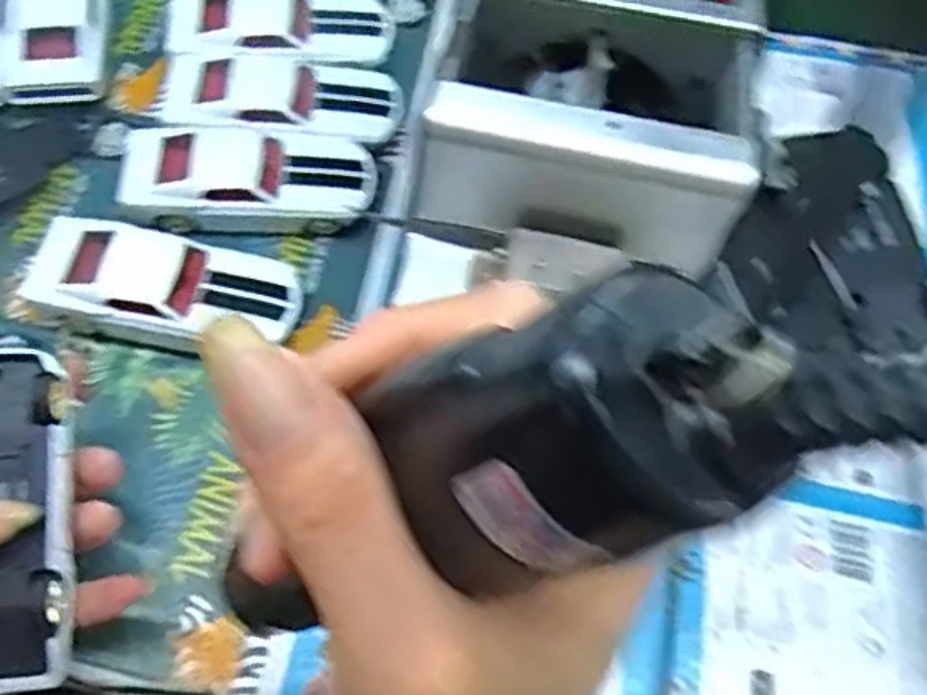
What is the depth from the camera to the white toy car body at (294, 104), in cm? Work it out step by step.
Edge pixels: (163, 81), (403, 109)
True size parallel to the image plane: about 13.7 cm
Apparent size = sqrt((403 - 163)^2 + (109 - 81)^2) = 242 px
Focal length: about 920 px
Distance = focal length * true size / apparent size = 920 * 13.7 / 242 = 52.1 cm
